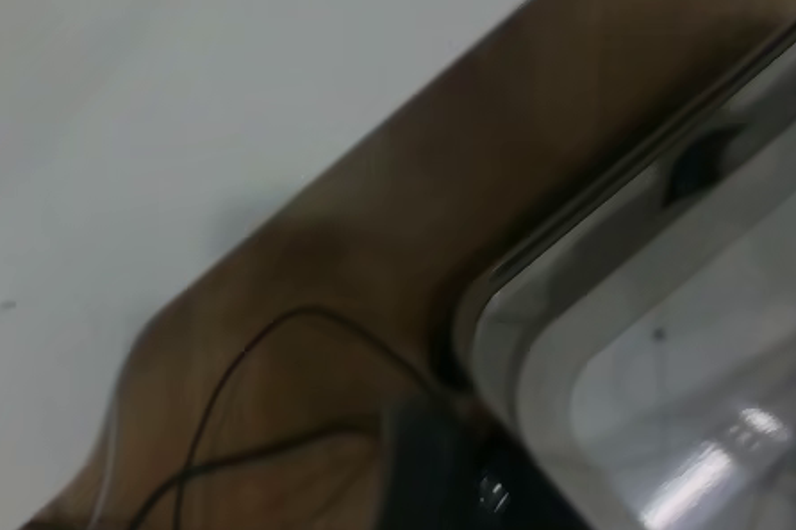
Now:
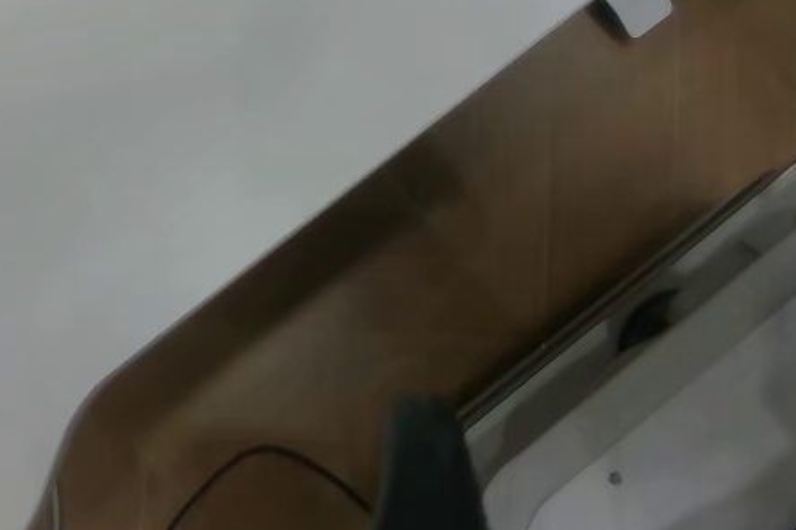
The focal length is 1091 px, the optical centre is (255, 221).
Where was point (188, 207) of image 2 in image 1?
[238, 159]
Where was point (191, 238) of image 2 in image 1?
[244, 190]
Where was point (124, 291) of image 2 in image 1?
[183, 247]
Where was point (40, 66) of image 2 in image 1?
[78, 26]
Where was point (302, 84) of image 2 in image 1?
[343, 23]
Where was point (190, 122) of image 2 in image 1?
[232, 71]
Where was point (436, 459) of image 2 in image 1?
on the gripper
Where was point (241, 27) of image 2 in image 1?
out of view
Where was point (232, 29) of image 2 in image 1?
out of view
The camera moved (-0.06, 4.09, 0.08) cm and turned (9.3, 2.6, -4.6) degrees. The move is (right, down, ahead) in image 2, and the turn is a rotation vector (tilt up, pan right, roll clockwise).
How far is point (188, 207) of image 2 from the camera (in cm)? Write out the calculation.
Match in image 1: (238, 159)
Lens distortion: small
Corrected for the turn = (238, 159) rotated by (-9.3, -2.6, 4.6) degrees = (186, 333)
Shift in y = 333 - 207 = 126 px
Pixels from centre = 333 - 221 = 112 px
Depth = (focal length × move down - pixels from centre × move ahead) / shift = (1091 × 4.09 - 112 × 0.08) / 126 = (4462.19 - 8.96) / 126 = 4453.23 / 126 = 35.3 cm
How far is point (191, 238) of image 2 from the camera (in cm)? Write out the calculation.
Match in image 1: (244, 190)
Lens distortion: small
Corrected for the turn = (244, 190) rotated by (-9.3, -2.6, 4.6) degrees = (189, 365)
Shift in y = 365 - 238 = 127 px
Pixels from centre = 365 - 221 = 144 px
Depth = (focal length × move down - pixels from centre × move ahead) / shift = (1091 × 4.09 - 144 × 0.08) / 127 = (4462.19 - 11.52) / 127 = 4450.67 / 127 = 35.0 cm
